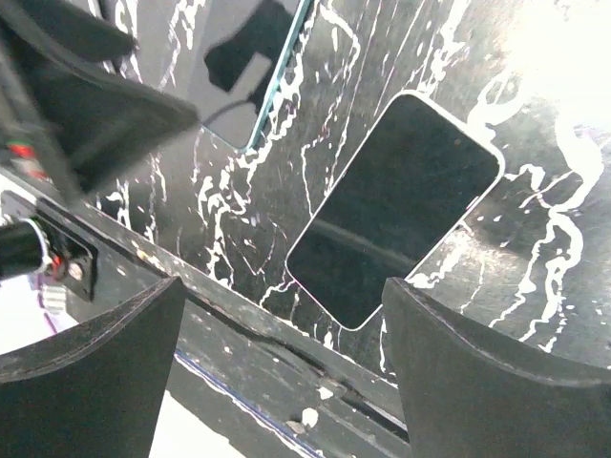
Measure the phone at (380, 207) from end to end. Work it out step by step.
Actual span ≈ 14.3 cm
Opposite edges: (305, 288), (458, 126)
Span in pixels = √((458 - 305)² + (288 - 126)²) = 223 px
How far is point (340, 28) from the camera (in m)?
0.243
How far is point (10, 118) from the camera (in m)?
0.174
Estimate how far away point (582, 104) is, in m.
0.189
